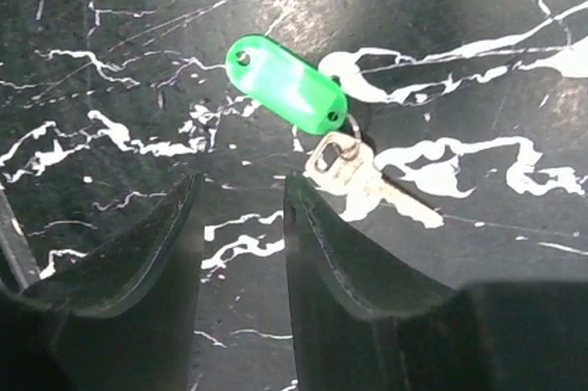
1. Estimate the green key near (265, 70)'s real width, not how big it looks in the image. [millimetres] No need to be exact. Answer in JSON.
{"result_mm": 22}
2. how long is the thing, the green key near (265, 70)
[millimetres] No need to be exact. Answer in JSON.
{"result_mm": 49}
